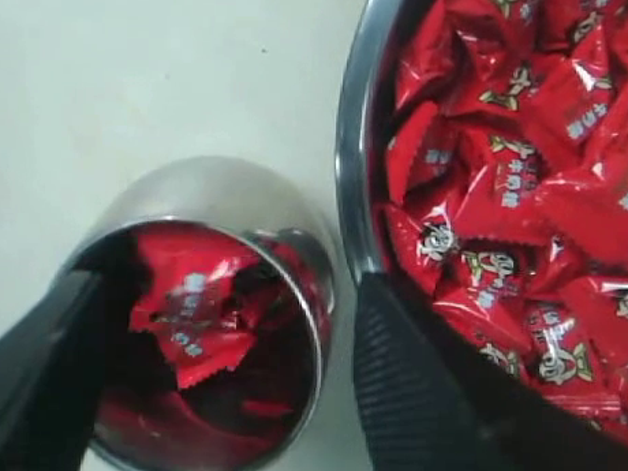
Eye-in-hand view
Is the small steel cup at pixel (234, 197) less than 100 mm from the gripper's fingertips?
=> Yep.
